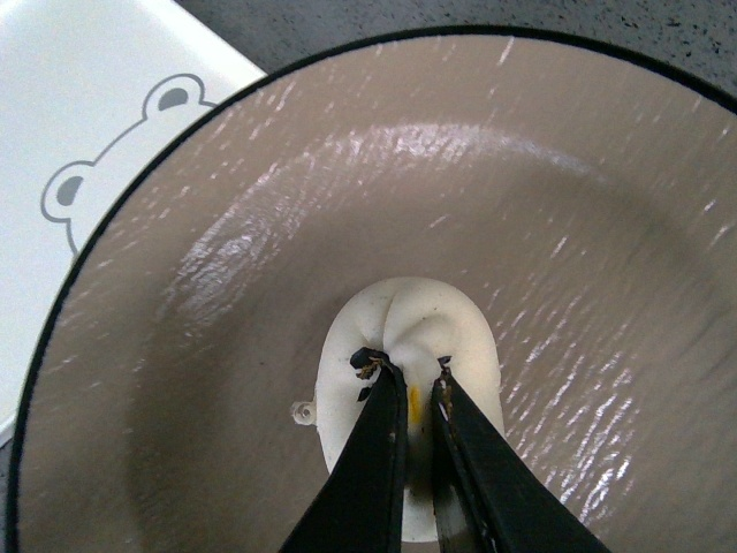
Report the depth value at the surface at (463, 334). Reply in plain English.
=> It's about 9.9 cm away.
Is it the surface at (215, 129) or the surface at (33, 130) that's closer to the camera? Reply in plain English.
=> Should be the surface at (215, 129).
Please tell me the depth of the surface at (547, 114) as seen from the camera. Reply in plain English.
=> Approximately 13.2 cm.
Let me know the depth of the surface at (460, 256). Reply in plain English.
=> 14.1 cm.
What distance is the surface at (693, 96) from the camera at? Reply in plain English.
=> It's about 11.4 cm away.
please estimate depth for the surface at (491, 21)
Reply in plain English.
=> Maybe 20.3 cm.
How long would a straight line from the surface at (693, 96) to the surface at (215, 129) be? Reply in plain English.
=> Approximately 13.6 cm.
